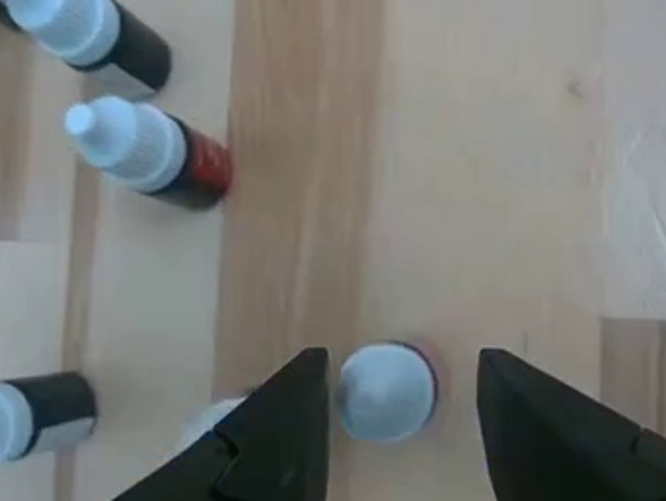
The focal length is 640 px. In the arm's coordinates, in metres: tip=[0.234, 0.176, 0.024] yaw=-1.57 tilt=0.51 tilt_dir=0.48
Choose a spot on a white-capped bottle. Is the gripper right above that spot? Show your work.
White-capped bottle: at (385, 389)
Going straight down, the gripper lands at: (411, 367)
Gap right in the image ≈ -0.004 m
Gap up in the image ≈ -0.004 m
Image right, in the arm's axes = (cos(yaw), sin(yaw)) = (cos(-1.57), sin(-1.57)) = (0.001, -1.000)
Image up, in the arm's axes = (-sin(yaw), cos(yaw)) = (1.000, 0.001)
Move = gap right × image right + gap up × image up = -0.004 × (0.001, -1.000) + (-0.004) × (1.000, 0.001) = (-0.004, 0.004) m
Goal = tip + move = (0.234, 0.176) + (-0.004, 0.004) = (0.230, 0.180) m
Length of the move = √((-0.004)² + 0.004²) = 0.006 m
Lined up (within 0.02 m)? 0.006 < 0.02, so yes
